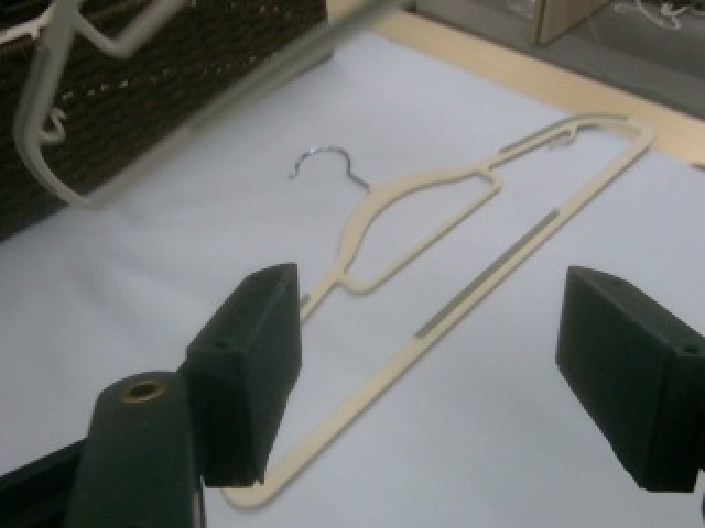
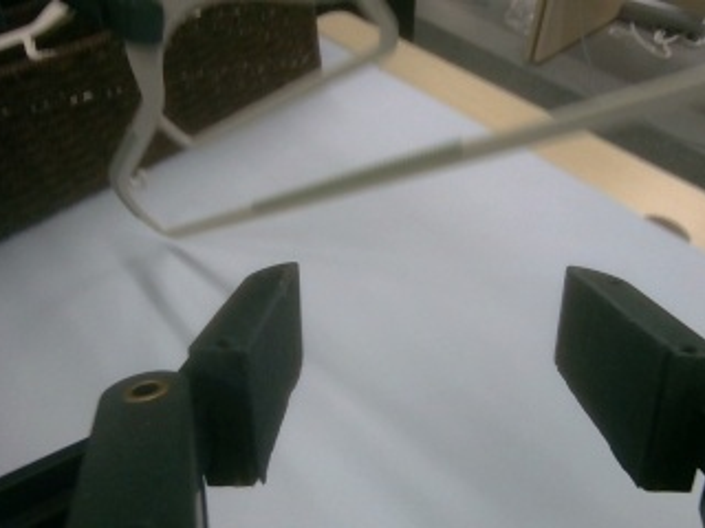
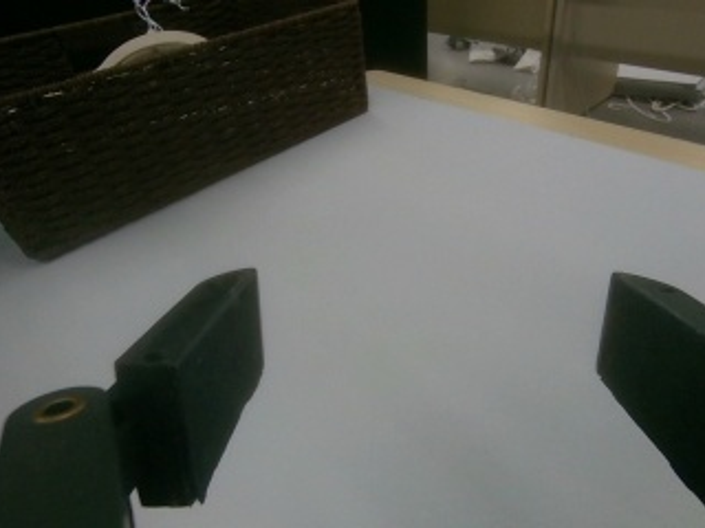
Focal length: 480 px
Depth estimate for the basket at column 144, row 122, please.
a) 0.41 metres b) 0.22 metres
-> a) 0.41 metres
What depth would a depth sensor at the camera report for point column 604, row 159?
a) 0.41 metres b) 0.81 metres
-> a) 0.41 metres
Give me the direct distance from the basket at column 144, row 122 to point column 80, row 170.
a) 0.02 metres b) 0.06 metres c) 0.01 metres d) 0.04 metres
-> b) 0.06 metres
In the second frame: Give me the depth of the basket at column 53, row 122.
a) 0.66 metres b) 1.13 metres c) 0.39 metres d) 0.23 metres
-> c) 0.39 metres
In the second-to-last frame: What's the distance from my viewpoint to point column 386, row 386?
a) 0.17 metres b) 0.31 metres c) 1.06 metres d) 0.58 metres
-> b) 0.31 metres
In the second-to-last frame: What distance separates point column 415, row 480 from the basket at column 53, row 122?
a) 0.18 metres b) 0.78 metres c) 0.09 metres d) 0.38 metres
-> d) 0.38 metres
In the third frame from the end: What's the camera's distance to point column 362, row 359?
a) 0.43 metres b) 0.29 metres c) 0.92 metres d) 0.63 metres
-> b) 0.29 metres
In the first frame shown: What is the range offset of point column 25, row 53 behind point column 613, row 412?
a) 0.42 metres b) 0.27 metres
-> b) 0.27 metres
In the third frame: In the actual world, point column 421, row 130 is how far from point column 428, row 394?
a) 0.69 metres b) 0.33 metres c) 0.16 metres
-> b) 0.33 metres
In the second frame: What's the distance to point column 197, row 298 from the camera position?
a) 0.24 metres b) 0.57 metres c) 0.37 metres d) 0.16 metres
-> c) 0.37 metres
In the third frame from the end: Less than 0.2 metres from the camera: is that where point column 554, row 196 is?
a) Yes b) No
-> b) No
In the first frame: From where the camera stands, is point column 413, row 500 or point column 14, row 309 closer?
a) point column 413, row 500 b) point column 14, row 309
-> a) point column 413, row 500
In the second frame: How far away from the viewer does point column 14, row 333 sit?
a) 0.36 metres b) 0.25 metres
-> a) 0.36 metres
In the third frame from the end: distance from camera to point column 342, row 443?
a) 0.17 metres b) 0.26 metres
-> b) 0.26 metres
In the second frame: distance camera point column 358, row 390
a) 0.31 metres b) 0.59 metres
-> a) 0.31 metres
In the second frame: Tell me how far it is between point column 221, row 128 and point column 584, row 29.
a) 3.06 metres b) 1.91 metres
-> b) 1.91 metres
